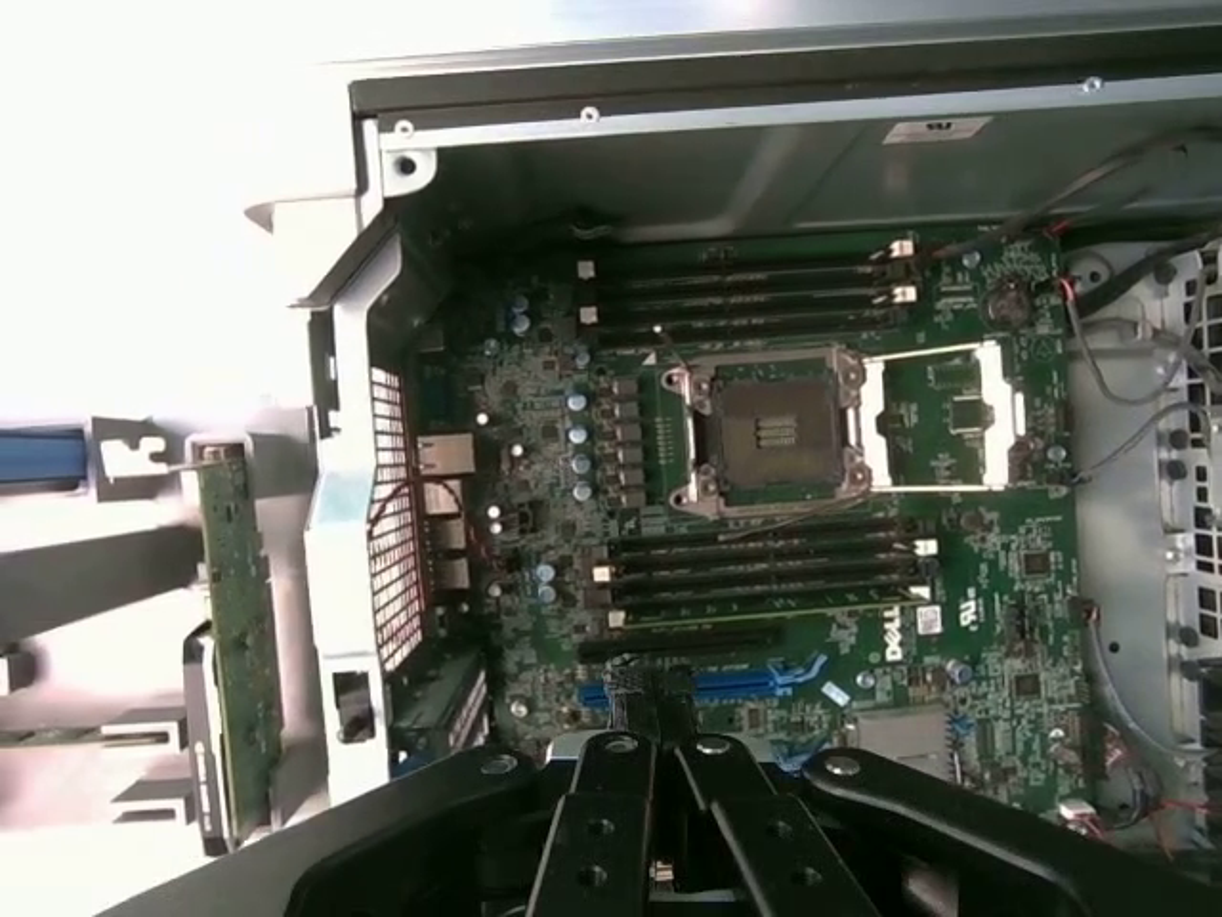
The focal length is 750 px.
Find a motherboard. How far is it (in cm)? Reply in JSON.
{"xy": [760, 463], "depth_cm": 35.1}
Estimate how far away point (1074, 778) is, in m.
0.36
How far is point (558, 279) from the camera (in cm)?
34.9
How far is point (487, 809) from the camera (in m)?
0.09
